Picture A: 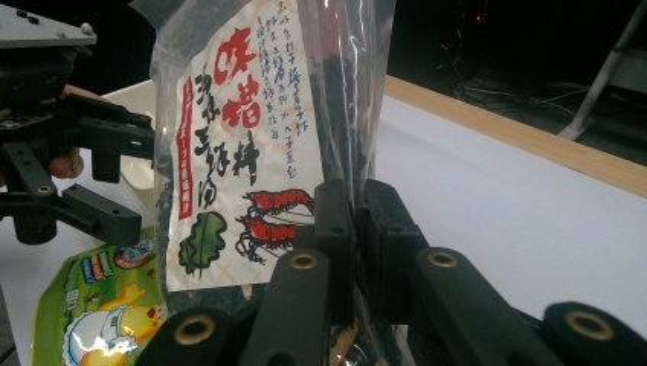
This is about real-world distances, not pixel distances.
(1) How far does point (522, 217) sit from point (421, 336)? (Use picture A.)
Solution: 314 millimetres
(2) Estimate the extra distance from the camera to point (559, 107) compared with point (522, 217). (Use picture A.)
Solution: 1359 millimetres
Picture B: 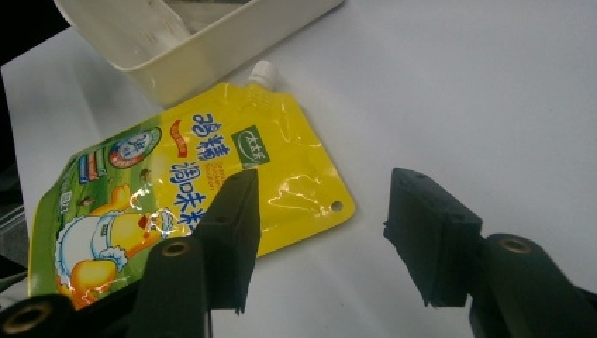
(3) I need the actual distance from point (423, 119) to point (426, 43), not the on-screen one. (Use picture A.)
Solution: 1329 millimetres
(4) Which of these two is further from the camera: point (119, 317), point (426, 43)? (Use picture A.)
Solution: Point (426, 43)
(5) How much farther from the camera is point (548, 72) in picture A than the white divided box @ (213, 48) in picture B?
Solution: 1438 millimetres
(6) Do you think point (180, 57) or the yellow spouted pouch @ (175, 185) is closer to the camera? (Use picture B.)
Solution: The yellow spouted pouch @ (175, 185)
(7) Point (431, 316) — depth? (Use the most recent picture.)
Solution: 146 millimetres
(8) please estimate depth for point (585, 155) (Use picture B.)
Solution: 170 millimetres
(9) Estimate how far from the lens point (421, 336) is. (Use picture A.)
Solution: 72 millimetres
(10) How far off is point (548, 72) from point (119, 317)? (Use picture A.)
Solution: 2046 millimetres
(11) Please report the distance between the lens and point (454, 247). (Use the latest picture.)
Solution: 71 millimetres
